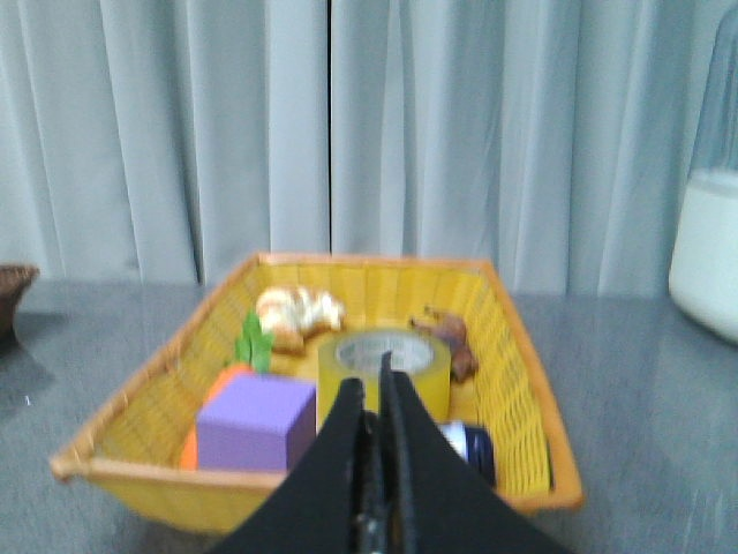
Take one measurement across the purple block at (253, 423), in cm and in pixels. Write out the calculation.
True span ≈ 7.7 cm
Edges: (197, 423), (315, 423)
Apparent span = 315 - 197 = 118 px
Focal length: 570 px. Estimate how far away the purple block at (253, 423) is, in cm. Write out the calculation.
Depth = focal length × true span / apparent span = 570 × 7.7 / 118 = 37.2 cm
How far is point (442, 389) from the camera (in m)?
0.443
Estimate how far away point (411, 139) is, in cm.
77.6
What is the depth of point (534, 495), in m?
0.297
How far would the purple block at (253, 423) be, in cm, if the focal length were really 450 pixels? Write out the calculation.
Depth = focal length × true span / apparent span = 450 × 7.7 / 118 = 29.4 cm
